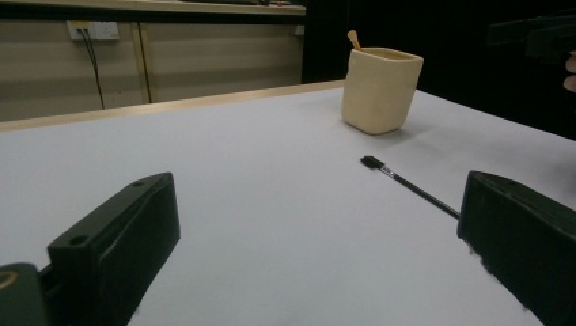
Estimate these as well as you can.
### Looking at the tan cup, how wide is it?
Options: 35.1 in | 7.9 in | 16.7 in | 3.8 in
3.8 in

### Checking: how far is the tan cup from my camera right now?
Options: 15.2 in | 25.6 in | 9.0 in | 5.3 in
15.2 in

